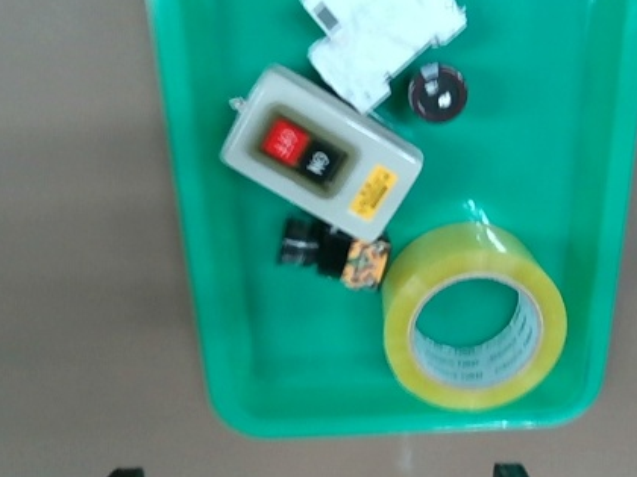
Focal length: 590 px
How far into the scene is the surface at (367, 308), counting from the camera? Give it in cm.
39.7cm
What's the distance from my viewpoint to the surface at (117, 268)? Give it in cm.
39.7cm
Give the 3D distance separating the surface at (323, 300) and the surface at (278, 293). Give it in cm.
3.1cm
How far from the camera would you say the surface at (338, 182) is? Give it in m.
0.314m
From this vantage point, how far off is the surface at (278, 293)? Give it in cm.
39.5cm
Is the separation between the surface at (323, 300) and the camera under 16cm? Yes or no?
no
